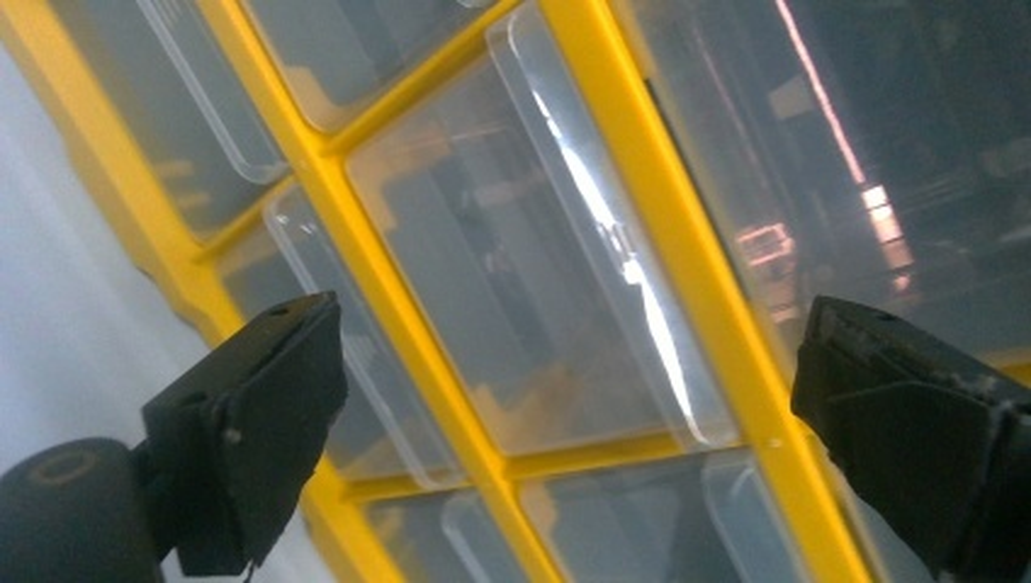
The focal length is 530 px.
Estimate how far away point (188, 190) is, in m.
0.20
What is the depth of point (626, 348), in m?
0.14
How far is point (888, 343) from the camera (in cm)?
7.2
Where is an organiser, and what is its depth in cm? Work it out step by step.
Location: (487, 188)
Opposite edges: (442, 90), (612, 439)
Span in the image = √((612 − 442)² + (439 − 90)²) = 388 px
True span ≈ 10.9 cm
Depth = focal length × true span / span in the image = 530 × 10.9 / 388 = 14.9 cm
